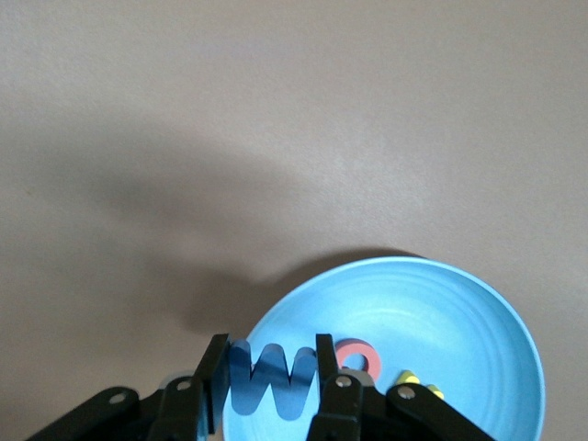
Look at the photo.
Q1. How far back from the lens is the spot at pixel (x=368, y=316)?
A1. 22.3 centimetres.

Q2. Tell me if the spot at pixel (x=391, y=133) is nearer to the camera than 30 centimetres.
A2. Yes.

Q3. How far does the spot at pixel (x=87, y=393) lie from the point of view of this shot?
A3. 22.0 centimetres.

